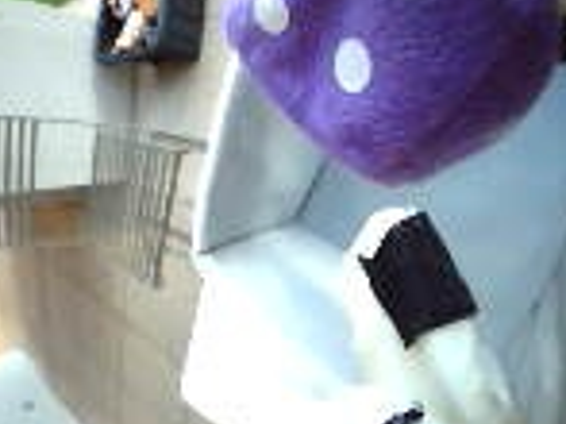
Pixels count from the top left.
Between the point at (325, 233) and the point at (186, 98), the one that lies farther from the camera is the point at (186, 98).
The distance from the point at (186, 98) to the point at (148, 17) is 371 mm.
Measured from the camera, the point at (340, 198) is 263 mm away.
The distance from the point at (340, 198) to the point at (21, 375) is 4347 mm.
By my estimate, the point at (1, 287) is 2544 mm from the camera.
